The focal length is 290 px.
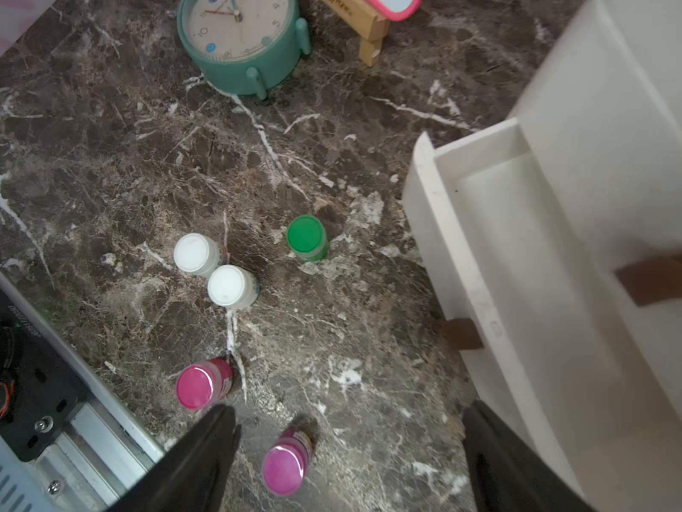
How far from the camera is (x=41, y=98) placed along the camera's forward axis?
0.338 meters

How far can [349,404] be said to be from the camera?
0.816ft

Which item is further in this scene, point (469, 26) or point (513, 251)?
point (469, 26)

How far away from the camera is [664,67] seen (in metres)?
0.118

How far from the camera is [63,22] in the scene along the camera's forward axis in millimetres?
356

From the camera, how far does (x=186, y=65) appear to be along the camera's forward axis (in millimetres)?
330

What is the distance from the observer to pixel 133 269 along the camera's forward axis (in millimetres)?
290

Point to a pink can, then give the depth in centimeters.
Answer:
[287,461], 21.4 centimeters

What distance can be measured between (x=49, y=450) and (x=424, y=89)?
48.0cm

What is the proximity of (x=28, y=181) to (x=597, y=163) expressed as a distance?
0.512 metres

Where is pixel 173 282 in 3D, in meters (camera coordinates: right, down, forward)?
(-0.165, 0.024, 0.284)

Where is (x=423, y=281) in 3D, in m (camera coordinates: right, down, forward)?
(0.076, 0.022, 0.263)

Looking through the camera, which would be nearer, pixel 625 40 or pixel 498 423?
pixel 498 423

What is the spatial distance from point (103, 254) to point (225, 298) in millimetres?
159

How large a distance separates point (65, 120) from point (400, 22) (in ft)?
1.281

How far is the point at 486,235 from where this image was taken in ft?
0.843

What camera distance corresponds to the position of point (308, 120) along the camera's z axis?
304mm

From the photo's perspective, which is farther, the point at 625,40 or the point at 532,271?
the point at 532,271
